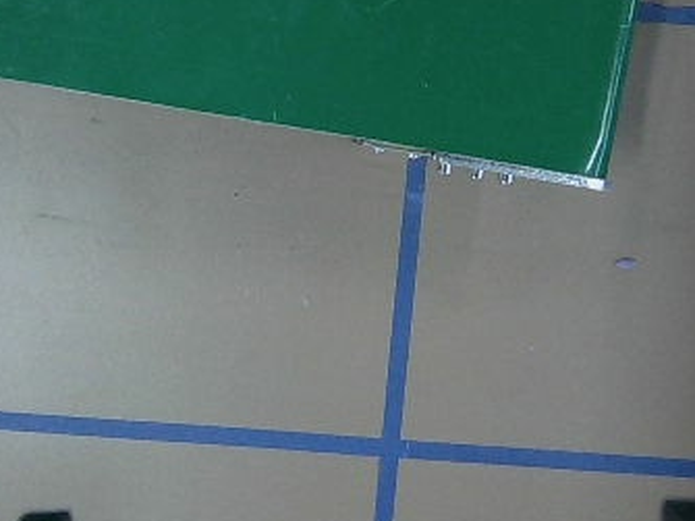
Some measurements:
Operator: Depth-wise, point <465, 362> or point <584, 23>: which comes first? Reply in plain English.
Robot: Point <584, 23> is closer to the camera.
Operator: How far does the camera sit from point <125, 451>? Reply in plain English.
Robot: Around 51.7cm.
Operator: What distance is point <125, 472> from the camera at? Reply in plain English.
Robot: About 51.9cm.
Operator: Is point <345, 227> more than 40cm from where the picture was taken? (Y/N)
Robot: Y.
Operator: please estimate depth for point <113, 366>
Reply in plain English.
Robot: It's about 50.9cm away.
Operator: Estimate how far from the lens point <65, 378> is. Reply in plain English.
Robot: 50.8cm from the camera.
